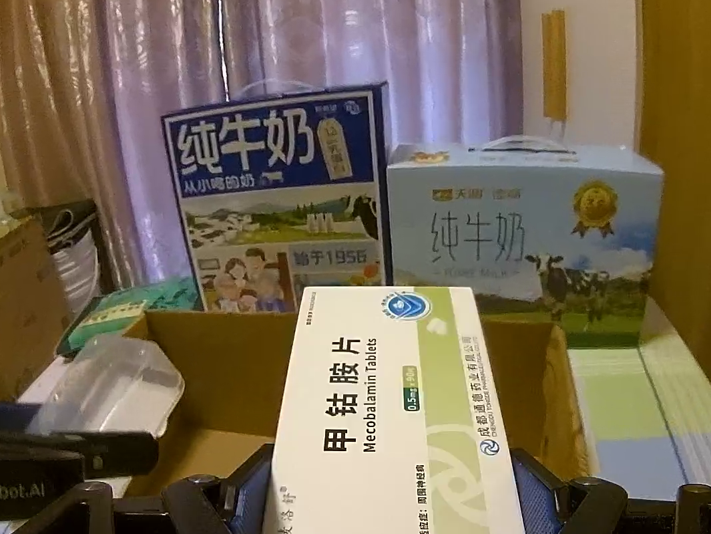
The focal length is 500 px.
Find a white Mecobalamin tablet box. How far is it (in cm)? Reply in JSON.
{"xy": [392, 491], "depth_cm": 12.0}
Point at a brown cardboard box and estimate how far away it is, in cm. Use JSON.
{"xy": [233, 361], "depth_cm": 39.7}
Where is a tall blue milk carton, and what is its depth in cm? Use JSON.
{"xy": [548, 231], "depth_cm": 46.2}
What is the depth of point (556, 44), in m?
0.785
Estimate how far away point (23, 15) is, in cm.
114.1
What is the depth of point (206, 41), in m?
1.189
